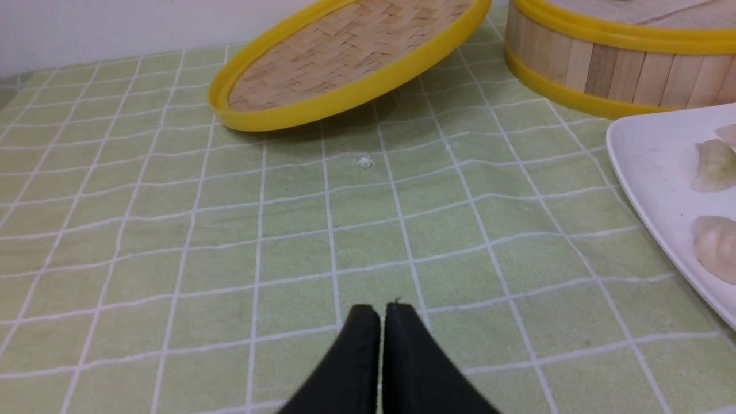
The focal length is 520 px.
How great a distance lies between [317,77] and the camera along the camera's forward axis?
48.5 centimetres

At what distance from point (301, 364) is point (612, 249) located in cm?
19.4

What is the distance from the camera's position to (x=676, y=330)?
0.868 ft

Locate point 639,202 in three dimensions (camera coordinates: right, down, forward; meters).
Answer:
(0.161, -0.006, 0.312)

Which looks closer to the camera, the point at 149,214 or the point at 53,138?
the point at 149,214

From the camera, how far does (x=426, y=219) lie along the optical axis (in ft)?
1.13

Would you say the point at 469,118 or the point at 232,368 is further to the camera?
the point at 469,118

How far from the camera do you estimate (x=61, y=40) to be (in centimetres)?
57.9

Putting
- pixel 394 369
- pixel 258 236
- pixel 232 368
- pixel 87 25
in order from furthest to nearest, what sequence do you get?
pixel 87 25 > pixel 258 236 > pixel 232 368 > pixel 394 369

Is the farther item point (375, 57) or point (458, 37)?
point (375, 57)

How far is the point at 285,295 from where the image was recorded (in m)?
0.31

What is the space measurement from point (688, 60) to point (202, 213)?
357mm

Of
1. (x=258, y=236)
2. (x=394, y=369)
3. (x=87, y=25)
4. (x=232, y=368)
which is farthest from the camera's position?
(x=87, y=25)

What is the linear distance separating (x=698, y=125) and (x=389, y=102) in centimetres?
23.7

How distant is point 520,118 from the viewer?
0.43 metres

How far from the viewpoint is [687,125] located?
369mm

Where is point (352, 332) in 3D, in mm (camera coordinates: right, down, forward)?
(-3, 23, 99)

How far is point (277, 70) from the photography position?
518 mm

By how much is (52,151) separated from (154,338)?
25.6 cm

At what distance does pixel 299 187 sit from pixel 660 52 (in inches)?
10.73

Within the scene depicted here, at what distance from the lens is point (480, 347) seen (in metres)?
0.27

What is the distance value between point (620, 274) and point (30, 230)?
395 mm

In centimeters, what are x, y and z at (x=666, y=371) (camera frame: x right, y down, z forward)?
(14.2, 7.6, 24.9)
